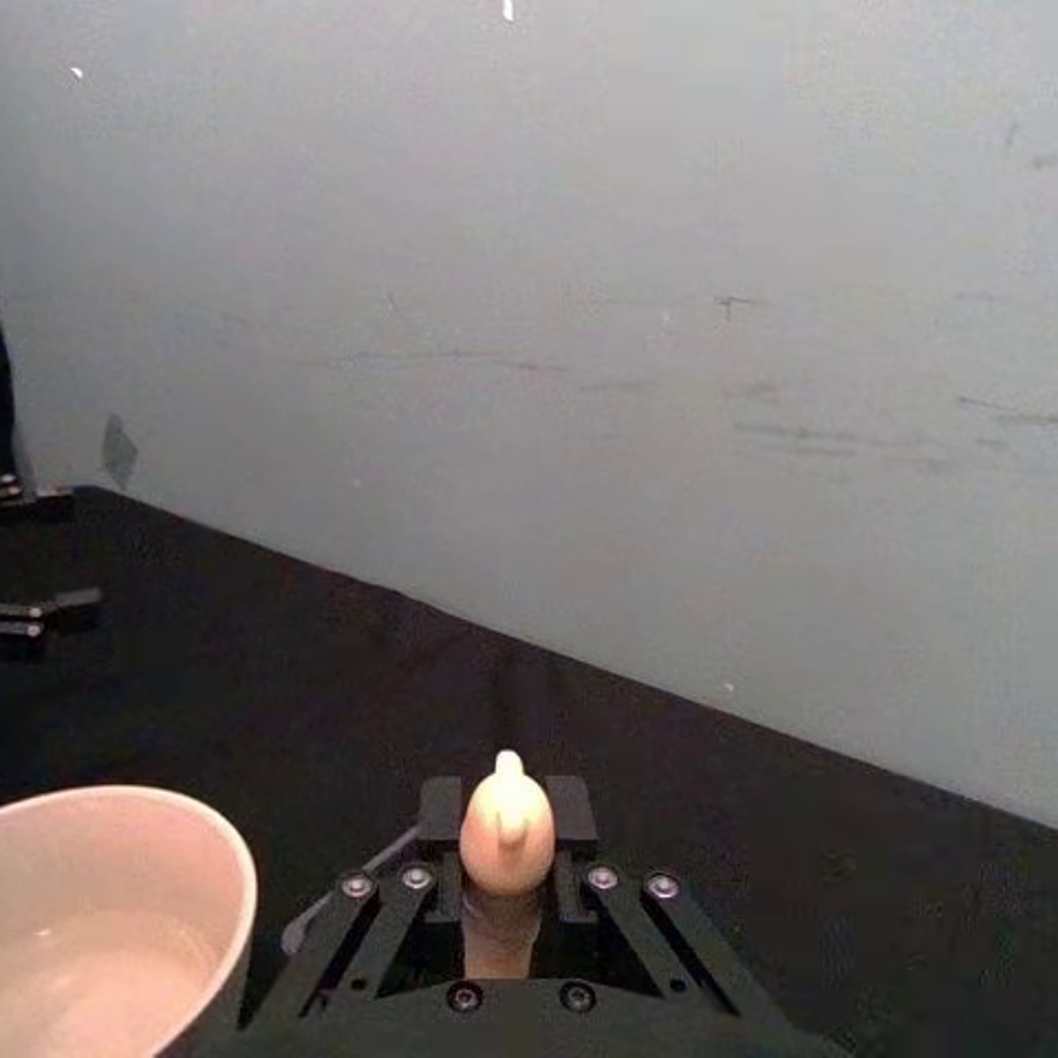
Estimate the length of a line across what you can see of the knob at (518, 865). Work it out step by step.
True size ≈ 1.4 cm
Edge pixels: (463, 865), (552, 865)
Size in pixels = 552 - 463 = 89 px
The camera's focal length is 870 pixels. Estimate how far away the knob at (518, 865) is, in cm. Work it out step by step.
Distance from the camera = focal length · true size / size in pixels = 870 · 1.4 / 89 = 13.7 cm
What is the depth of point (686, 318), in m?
0.431
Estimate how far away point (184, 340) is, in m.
0.711
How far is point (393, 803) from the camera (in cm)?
41.9
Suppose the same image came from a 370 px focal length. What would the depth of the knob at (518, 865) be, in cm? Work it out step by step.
Distance from the camera = focal length · true size / size in pixels = 370 · 1.4 / 89 = 5.8 cm
